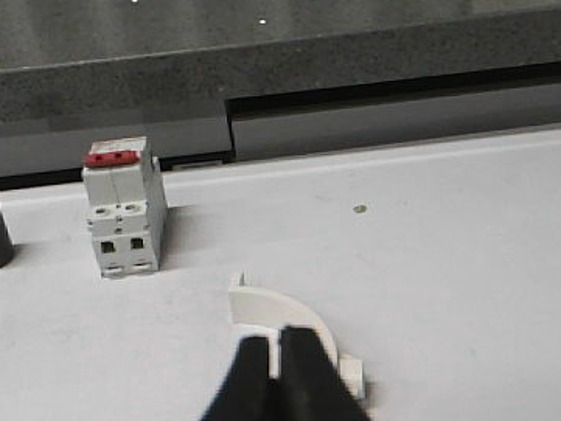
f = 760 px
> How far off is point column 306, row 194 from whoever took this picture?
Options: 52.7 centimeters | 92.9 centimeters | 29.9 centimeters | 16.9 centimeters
52.7 centimeters
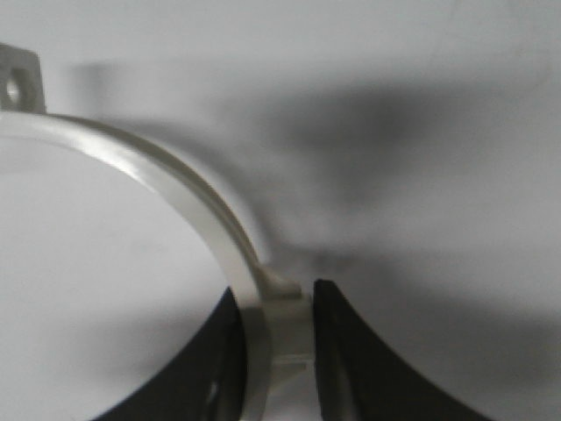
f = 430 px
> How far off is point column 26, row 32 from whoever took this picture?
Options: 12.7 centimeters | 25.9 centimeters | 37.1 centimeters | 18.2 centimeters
12.7 centimeters
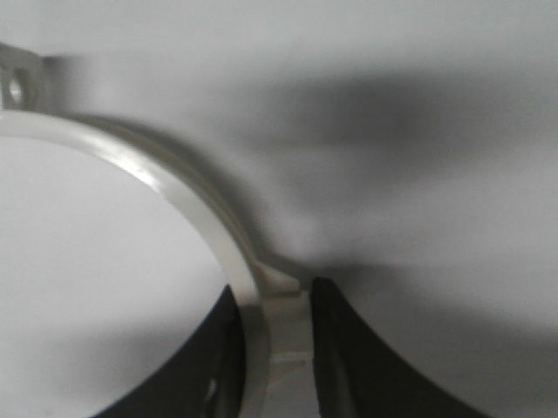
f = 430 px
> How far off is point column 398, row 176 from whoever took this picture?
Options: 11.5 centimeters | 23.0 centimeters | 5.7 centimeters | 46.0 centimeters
11.5 centimeters
